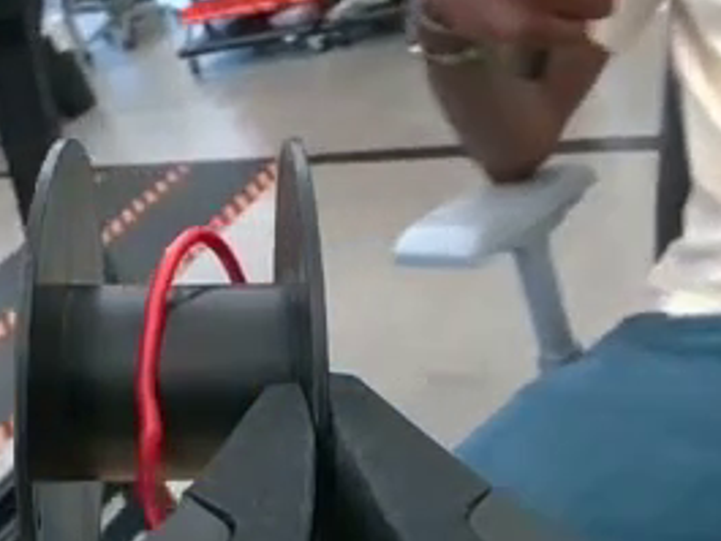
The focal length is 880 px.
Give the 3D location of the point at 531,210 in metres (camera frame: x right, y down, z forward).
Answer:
(0.149, -0.054, 0.817)

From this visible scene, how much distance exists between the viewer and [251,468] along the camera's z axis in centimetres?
7.7

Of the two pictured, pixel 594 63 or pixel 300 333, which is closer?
pixel 300 333

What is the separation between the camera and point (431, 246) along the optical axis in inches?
31.89

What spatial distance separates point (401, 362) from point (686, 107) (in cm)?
112.7

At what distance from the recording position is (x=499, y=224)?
0.804 meters

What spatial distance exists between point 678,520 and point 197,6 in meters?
3.696

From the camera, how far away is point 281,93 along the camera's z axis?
3.579m

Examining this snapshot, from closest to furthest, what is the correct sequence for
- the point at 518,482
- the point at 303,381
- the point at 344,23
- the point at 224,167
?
the point at 303,381 → the point at 518,482 → the point at 224,167 → the point at 344,23

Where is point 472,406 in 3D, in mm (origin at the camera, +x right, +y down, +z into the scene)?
(205, 259, 1726)

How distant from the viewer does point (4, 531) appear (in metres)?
0.649

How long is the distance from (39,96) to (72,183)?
427 millimetres

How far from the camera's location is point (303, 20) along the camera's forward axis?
12.113 feet

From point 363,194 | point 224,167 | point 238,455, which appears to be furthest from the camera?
point 224,167

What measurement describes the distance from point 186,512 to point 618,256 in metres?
1.951

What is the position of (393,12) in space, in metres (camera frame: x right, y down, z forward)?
(0.117, -1.015, 3.506)

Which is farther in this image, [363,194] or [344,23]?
[344,23]

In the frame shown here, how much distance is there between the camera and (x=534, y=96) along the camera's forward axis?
79.0 cm

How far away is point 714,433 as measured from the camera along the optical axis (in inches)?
25.90

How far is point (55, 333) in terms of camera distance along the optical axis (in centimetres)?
11.8

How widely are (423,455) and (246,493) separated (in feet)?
0.060

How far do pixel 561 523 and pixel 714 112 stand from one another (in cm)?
39.4

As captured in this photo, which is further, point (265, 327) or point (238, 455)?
point (265, 327)
